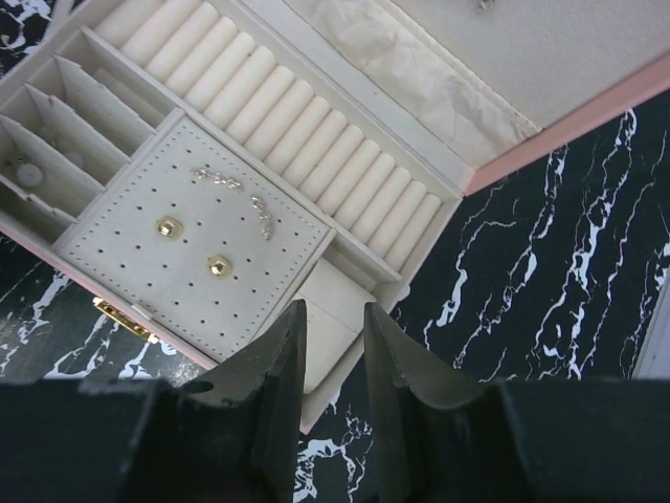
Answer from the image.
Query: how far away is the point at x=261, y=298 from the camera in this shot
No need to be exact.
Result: 23 cm.
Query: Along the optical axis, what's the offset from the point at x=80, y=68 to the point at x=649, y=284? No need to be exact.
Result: 20 cm.
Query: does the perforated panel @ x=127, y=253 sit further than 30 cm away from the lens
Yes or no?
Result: No.
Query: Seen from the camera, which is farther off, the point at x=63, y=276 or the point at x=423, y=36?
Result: The point at x=63, y=276.
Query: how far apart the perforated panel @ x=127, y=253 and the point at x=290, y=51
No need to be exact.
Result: 14 cm.
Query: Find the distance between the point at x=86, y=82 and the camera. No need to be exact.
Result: 21 cm.
